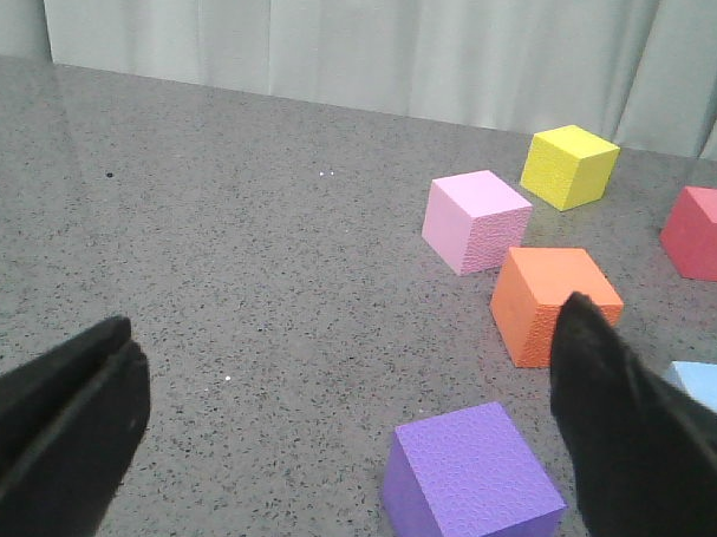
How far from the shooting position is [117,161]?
0.580 m

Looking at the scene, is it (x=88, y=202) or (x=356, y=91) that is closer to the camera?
(x=88, y=202)

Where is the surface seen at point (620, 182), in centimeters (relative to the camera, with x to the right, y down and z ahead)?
(29.4, -9.7, 64.5)

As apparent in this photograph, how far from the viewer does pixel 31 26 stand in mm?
744

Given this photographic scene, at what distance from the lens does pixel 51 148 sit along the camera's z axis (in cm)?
58.7

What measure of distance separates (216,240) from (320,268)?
0.307ft

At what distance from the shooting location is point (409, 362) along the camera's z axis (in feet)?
1.318

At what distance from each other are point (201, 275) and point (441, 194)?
204 mm

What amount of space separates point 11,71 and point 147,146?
27.5 cm

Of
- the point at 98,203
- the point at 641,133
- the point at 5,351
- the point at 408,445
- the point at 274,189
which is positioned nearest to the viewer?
the point at 408,445

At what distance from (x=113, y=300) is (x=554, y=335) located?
1.254 ft

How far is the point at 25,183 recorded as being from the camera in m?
0.533

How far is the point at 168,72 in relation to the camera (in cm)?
75.1

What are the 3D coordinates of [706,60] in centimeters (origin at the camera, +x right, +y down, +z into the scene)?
(39.2, -23.4, 64.1)

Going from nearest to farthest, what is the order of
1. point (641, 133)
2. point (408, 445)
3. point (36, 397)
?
1. point (36, 397)
2. point (408, 445)
3. point (641, 133)

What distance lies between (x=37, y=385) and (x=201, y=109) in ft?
2.204

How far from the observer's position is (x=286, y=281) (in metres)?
0.458

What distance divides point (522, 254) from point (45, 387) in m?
0.373

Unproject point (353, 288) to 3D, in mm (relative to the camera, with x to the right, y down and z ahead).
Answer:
(-4, 16, 459)

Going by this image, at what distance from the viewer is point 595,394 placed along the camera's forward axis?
91mm

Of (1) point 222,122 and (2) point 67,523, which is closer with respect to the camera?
(2) point 67,523

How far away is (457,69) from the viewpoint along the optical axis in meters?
0.694
